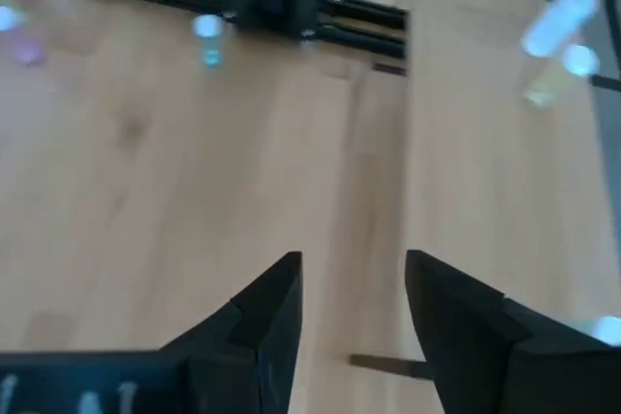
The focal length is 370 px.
Looking at this image, is the small vial located at 570,69 placed to the right or the left of the small bottle located at 4,21?
a. right
b. left
a
width of the small vial located at 570,69 more than 4.7 cm?
a. Yes
b. No
b
State whether the small bottle located at 4,21 lies to the right or left of the white cap located at 207,22 as seen in the image.
a. right
b. left
b
